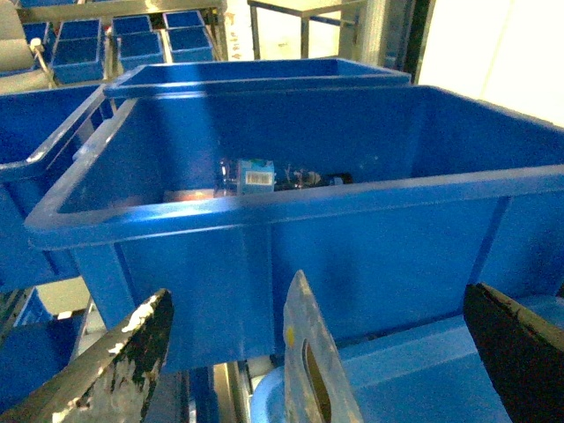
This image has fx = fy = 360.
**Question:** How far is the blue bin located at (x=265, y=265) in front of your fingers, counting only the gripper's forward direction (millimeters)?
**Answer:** Approximately 134 millimeters.

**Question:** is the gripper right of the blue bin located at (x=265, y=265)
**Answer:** Yes.

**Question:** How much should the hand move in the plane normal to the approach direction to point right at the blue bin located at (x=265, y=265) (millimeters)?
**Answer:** Left: 26 millimeters / down: 92 millimeters.

